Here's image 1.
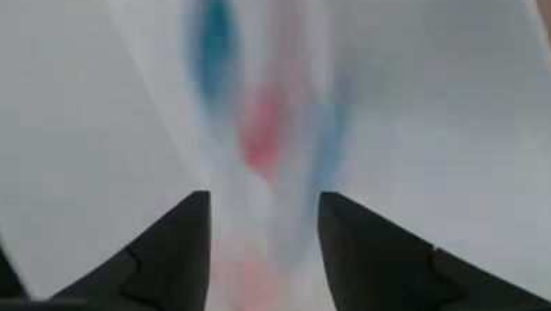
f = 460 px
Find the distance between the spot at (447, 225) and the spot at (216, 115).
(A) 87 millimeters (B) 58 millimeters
A
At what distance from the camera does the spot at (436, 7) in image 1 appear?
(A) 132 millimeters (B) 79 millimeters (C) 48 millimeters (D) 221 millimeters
A
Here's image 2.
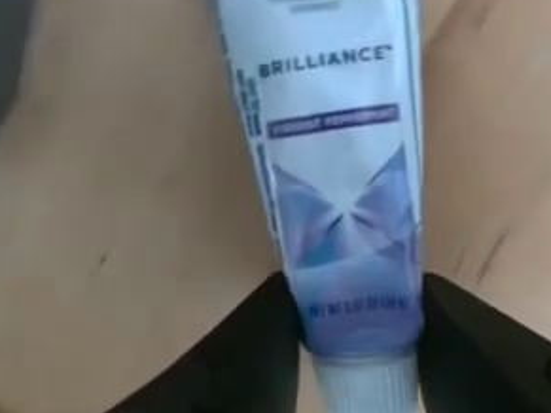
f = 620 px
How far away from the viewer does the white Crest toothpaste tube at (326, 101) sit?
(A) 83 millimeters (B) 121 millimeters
A
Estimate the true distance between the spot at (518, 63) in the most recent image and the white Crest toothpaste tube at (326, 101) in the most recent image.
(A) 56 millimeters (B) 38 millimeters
B
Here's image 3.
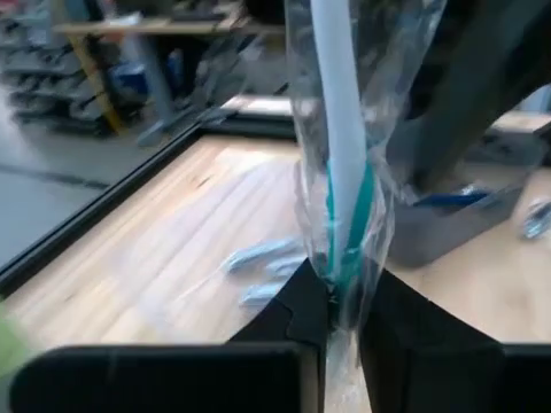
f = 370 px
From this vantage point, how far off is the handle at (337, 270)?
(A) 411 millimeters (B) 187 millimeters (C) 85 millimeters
C
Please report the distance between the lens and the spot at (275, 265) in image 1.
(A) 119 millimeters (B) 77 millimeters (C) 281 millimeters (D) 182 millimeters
D
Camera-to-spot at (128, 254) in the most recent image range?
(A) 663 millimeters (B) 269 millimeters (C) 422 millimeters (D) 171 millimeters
C
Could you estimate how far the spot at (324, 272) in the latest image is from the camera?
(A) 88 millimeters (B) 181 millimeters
A
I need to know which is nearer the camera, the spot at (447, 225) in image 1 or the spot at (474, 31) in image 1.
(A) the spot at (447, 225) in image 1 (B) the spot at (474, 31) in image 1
B
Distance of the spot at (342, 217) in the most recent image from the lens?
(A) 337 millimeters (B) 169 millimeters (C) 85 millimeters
C
